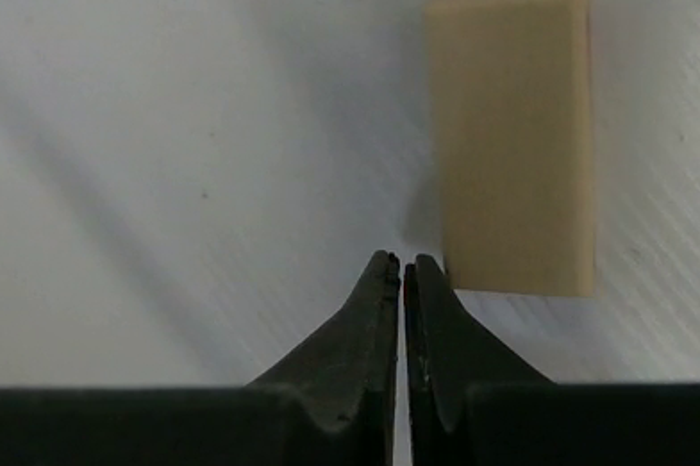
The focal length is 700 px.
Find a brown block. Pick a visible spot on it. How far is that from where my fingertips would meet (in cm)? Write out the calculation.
Where the fingertips would meet: pixel (399, 268), depth: about 14.9 cm
Brown block: pixel (509, 50), depth: about 12.9 cm
Forward = object depth - fingertip depth = 12.9 - 14.9 = -2.0 cm
Right of the fingertips: about 2.1 cm
Down from the fingertips: about -4.3 cm
Distance = sqrt(forward^2 + right^2 + down^2) = sqrt((-2.0)^2 + 2.1^2 + (-4.3)^2) = 5.2 cm
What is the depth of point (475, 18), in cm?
13.0
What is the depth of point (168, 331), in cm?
19.1
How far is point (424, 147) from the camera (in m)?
0.15
